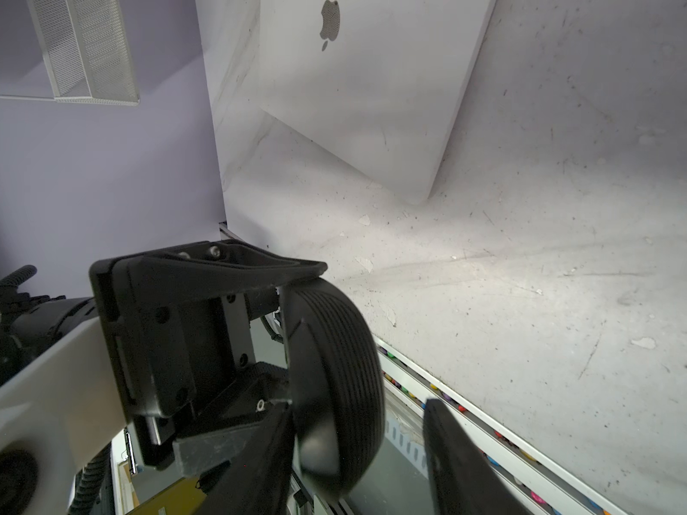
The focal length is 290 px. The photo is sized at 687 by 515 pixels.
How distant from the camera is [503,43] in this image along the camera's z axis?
0.564 feet

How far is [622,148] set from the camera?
142 millimetres

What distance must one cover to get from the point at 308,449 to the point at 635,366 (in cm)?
18.9

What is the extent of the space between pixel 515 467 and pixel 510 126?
25.2 centimetres

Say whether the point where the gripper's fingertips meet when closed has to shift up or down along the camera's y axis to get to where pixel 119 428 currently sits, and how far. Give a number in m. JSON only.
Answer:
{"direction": "down", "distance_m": 0.025}

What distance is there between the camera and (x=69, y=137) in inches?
20.62

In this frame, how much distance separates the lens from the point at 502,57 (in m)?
0.174

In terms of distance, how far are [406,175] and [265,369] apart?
172 millimetres

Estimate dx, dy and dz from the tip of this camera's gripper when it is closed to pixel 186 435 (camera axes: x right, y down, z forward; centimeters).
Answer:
(-7.7, 2.9, 4.4)

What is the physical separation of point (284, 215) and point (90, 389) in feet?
1.136

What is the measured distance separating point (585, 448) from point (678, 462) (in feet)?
0.146

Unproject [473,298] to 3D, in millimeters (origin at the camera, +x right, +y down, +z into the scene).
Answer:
(105, 31, 229)

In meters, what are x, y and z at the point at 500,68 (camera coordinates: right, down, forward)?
(0.100, -0.112, 0.177)

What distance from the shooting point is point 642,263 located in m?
0.146

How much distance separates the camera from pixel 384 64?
0.755 ft

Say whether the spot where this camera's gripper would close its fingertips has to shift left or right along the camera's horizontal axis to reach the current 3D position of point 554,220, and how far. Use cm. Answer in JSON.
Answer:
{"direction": "right", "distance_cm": 12.6}

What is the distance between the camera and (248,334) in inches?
7.79

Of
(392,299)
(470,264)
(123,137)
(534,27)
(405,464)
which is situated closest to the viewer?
(534,27)

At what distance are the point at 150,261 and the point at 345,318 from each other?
9.2 centimetres

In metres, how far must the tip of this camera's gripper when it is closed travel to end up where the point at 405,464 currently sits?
0.329

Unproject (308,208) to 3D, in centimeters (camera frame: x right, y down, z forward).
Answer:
(-4.6, -6.2, 39.2)

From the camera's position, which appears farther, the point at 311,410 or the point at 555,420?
the point at 555,420

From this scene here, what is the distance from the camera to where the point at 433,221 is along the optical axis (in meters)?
0.241

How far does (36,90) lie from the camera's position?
48.3cm

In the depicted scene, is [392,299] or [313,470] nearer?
[313,470]

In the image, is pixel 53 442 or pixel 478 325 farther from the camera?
pixel 478 325

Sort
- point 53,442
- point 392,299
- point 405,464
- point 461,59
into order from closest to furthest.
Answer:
point 53,442 < point 461,59 < point 392,299 < point 405,464
